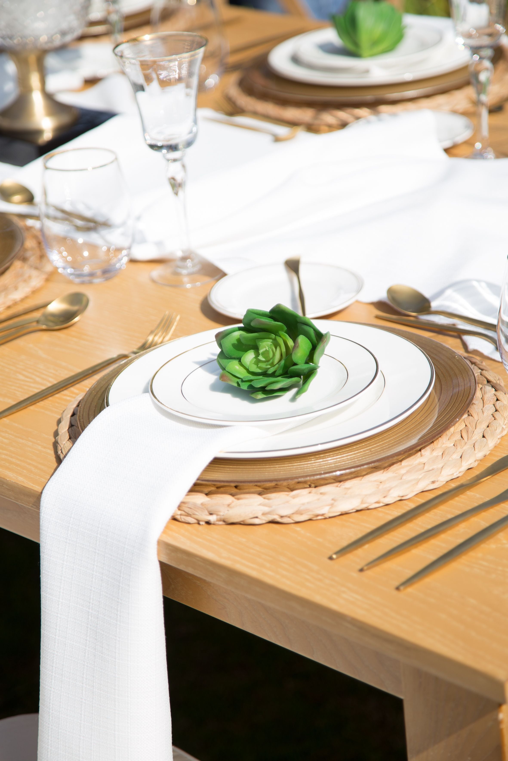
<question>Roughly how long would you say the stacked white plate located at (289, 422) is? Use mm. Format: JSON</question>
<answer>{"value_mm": 257}</answer>
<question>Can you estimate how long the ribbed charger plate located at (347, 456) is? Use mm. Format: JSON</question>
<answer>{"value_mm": 300}</answer>
